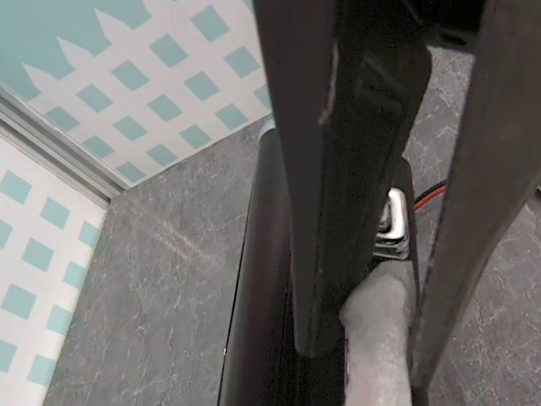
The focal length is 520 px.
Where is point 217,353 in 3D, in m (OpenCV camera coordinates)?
(-0.041, 0.118, 0.438)

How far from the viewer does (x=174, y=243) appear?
57.9 cm

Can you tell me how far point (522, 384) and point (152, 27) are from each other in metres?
0.52

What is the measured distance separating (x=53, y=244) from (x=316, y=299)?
0.66 m

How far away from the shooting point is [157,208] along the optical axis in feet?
2.11

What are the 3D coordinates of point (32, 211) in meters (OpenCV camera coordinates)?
(-0.278, 0.017, 0.708)

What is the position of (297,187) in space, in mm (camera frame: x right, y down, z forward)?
(6, -3, 106)

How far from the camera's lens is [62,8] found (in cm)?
62.8

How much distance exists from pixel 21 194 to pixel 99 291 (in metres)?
0.17

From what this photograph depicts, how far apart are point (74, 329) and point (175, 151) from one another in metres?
0.25

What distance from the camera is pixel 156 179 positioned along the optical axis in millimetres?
688

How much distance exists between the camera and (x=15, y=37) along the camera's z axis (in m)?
0.66

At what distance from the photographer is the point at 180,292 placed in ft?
1.71

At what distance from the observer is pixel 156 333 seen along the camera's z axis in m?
0.51

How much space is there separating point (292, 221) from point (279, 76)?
0.03 meters

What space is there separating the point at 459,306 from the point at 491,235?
0.65 inches

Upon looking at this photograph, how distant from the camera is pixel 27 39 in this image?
66.1cm

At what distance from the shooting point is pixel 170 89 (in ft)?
2.21
